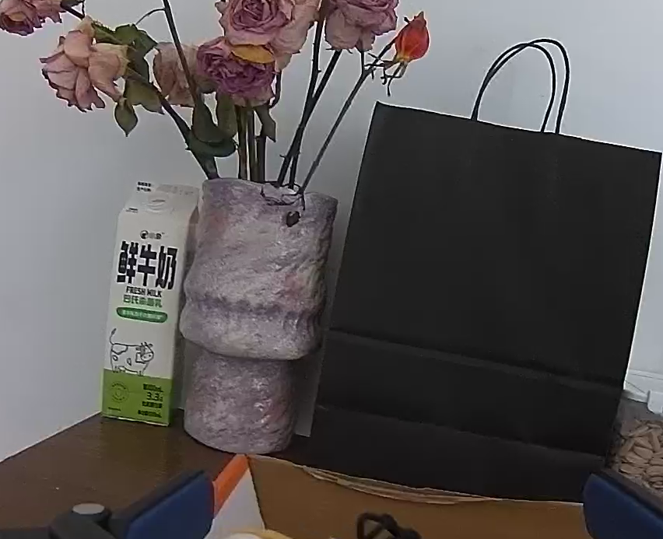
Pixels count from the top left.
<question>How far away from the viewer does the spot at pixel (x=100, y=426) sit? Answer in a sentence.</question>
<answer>The scene depth at the spot at pixel (x=100, y=426) is 20 inches.</answer>
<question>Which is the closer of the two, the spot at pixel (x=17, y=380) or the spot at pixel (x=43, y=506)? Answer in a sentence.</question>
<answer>Of the two, the spot at pixel (x=17, y=380) and the spot at pixel (x=43, y=506), the one nearest the camera is the spot at pixel (x=43, y=506).</answer>
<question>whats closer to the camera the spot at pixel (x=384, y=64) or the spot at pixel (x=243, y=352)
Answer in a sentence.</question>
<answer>Looking at the spot at pixel (x=384, y=64) and the spot at pixel (x=243, y=352), the camera sits closer to the spot at pixel (x=384, y=64).</answer>
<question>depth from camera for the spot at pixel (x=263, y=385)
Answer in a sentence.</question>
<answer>In this image, the depth of the spot at pixel (x=263, y=385) is roughly 20 inches.</answer>
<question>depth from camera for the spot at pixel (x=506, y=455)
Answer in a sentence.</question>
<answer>The distance from the camera to the spot at pixel (x=506, y=455) comes out to 18 inches.</answer>
